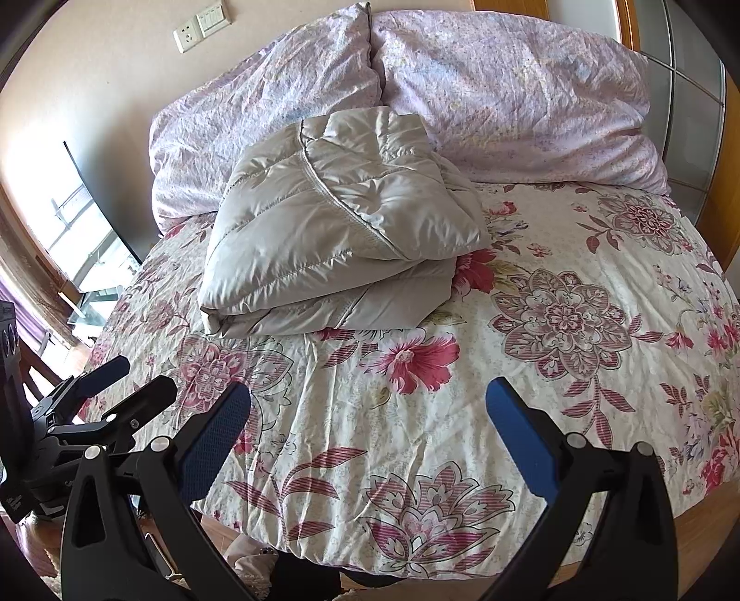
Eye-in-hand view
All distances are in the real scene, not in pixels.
pixel (x=237, y=112) / pixel (x=358, y=146) distance: 356 millimetres.
pixel (x=370, y=362) / pixel (x=428, y=467) distance: 105 millimetres.
pixel (x=607, y=290) / pixel (x=560, y=301) distance: 69 millimetres.
camera-to-pixel (x=370, y=362) distance: 251 millimetres.
